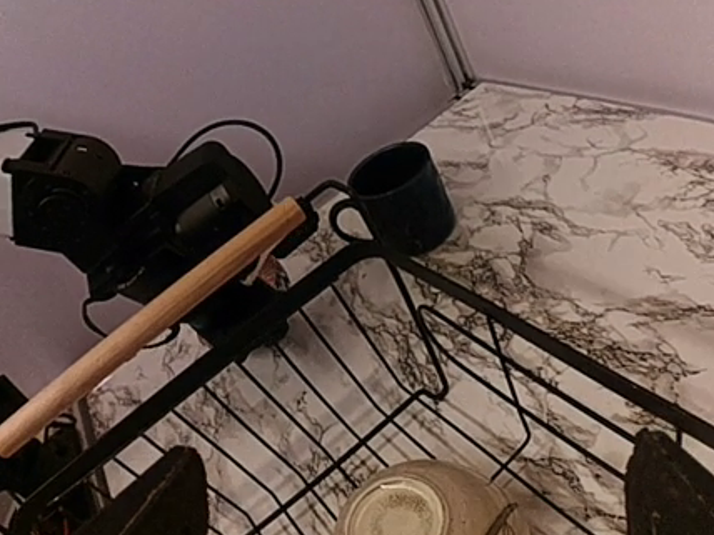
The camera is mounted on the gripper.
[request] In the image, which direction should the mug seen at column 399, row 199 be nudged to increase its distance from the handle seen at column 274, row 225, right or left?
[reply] right
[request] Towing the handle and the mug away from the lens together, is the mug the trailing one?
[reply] no
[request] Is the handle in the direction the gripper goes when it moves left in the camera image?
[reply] yes
